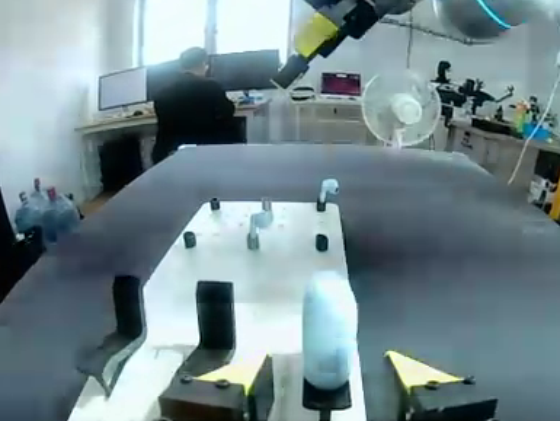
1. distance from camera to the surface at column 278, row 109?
about 2626 millimeters
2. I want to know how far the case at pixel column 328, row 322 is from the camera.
about 110 millimeters
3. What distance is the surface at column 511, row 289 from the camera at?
about 198 millimeters
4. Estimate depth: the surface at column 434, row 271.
about 230 millimeters
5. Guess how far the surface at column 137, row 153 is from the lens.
about 2838 millimeters
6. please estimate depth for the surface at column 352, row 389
about 134 millimeters
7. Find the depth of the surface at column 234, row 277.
about 228 millimeters
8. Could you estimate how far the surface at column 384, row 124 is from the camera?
about 1160 millimeters
